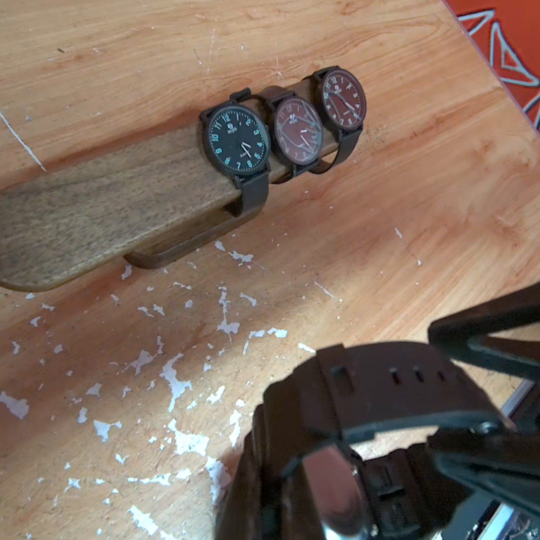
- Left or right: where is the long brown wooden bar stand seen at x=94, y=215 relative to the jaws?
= left
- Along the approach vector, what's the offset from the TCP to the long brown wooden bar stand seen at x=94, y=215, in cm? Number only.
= 10.8
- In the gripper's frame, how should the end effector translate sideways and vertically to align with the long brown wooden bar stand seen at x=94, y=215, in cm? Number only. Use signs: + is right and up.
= -9.1, 3.5
